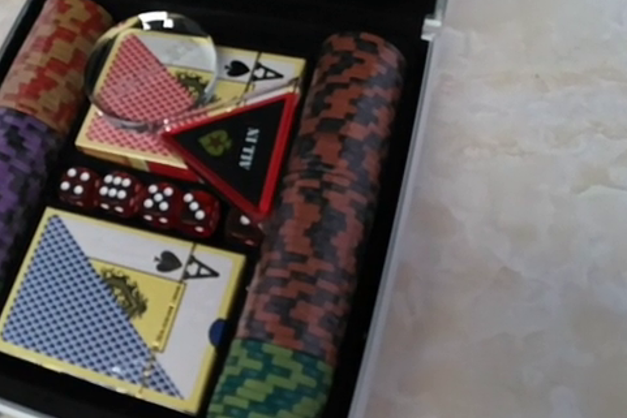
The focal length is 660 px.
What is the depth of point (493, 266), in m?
0.269
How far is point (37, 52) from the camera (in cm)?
29.5
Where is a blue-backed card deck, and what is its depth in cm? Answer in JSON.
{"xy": [115, 306], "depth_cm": 25.9}
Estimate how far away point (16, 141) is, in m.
0.280
